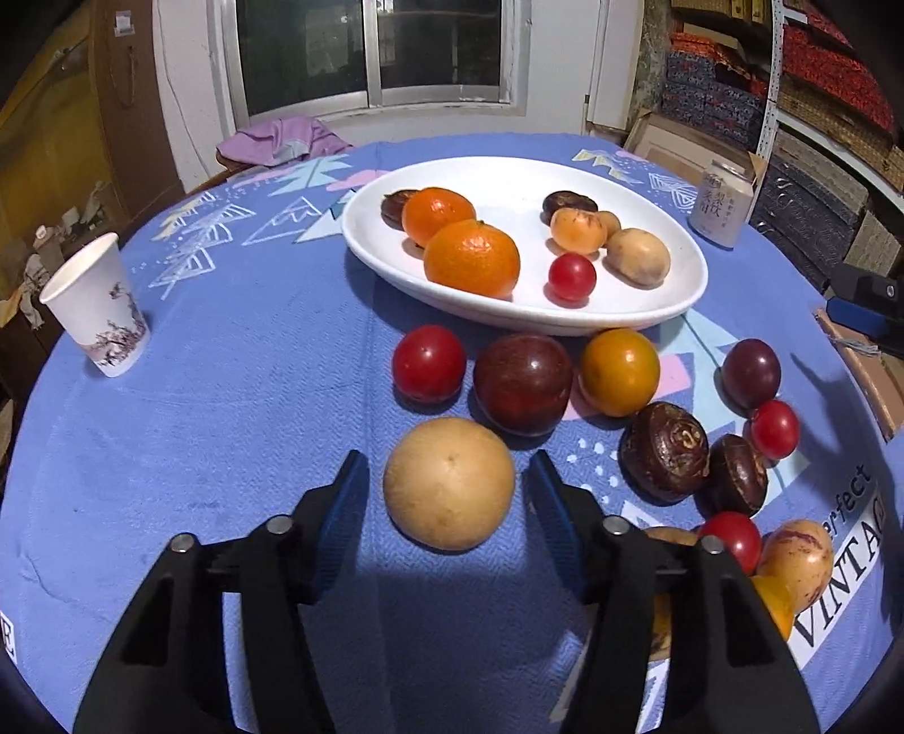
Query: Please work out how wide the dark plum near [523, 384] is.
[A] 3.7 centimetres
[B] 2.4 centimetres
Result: A
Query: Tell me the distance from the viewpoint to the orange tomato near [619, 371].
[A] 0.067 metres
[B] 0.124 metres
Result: B
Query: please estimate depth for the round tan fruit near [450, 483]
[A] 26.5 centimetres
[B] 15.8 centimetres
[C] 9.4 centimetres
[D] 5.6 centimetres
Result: C
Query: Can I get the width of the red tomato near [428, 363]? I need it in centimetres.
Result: 3.0 centimetres
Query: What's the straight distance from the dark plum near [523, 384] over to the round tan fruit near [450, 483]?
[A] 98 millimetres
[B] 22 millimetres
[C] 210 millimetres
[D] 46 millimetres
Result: D
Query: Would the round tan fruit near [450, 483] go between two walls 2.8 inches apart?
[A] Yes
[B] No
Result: A
